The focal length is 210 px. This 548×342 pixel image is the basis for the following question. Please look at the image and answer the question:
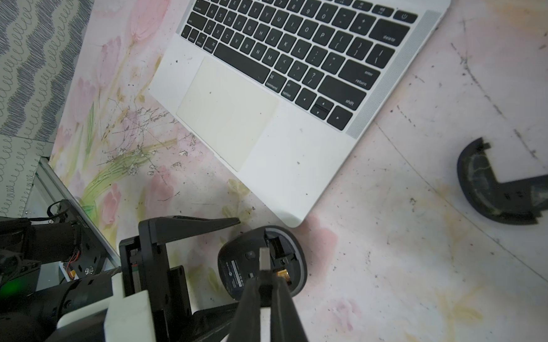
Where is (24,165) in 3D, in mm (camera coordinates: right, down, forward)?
(-634, -12, 497)

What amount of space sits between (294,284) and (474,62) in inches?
8.09

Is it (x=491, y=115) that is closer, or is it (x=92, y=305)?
(x=92, y=305)

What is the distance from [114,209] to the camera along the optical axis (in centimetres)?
34.3

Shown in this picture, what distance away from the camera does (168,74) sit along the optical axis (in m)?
0.301

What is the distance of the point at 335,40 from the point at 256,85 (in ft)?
0.287

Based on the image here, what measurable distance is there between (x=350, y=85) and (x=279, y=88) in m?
0.069

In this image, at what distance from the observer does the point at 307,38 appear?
0.684 feet

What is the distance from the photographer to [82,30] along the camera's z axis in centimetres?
49.8

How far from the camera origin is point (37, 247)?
31.5 cm

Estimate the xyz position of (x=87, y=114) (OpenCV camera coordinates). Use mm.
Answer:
(-399, -112, 425)

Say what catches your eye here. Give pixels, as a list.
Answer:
- wireless mouse receiver (264,258)

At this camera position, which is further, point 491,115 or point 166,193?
point 166,193

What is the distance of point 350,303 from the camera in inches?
6.98

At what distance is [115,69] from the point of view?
1.283ft

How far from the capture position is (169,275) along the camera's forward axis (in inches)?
7.95

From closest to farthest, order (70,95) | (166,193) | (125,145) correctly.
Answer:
(166,193)
(125,145)
(70,95)

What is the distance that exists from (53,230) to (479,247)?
0.551m
